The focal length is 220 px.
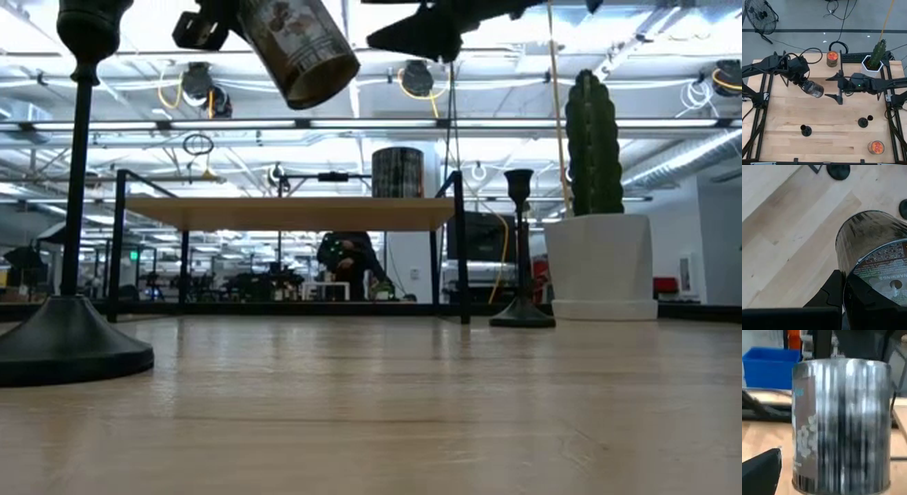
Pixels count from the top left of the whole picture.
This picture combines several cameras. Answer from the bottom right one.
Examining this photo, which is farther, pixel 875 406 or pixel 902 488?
pixel 902 488

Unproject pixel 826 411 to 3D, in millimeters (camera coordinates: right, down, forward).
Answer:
(1, -1, 130)

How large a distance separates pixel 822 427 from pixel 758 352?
99.78 inches

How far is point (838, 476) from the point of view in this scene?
133mm

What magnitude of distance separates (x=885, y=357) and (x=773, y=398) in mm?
563

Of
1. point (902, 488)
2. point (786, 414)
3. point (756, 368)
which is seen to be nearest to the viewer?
point (902, 488)

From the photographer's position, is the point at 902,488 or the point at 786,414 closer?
the point at 902,488

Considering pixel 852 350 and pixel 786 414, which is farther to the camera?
pixel 786 414

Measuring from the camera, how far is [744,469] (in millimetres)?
81

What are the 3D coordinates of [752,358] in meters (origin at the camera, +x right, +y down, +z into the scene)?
(-0.786, -0.591, 2.444)

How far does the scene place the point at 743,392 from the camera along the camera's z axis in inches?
22.28

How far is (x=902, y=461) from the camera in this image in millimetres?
502

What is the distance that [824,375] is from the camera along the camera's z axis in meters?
0.128

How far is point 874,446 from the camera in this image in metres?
0.137

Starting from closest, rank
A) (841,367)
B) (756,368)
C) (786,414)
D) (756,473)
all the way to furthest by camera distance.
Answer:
(756,473) → (841,367) → (786,414) → (756,368)

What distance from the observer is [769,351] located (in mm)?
2452

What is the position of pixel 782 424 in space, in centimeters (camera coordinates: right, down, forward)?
(-11.3, 3.4, 59.7)

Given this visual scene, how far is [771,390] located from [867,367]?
0.661 m

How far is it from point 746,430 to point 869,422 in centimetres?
49.3

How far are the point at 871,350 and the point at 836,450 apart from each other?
0.093 m

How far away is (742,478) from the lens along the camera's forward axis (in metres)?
0.074

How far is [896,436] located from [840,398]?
49.9 centimetres

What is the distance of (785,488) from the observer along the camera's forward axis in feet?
1.393
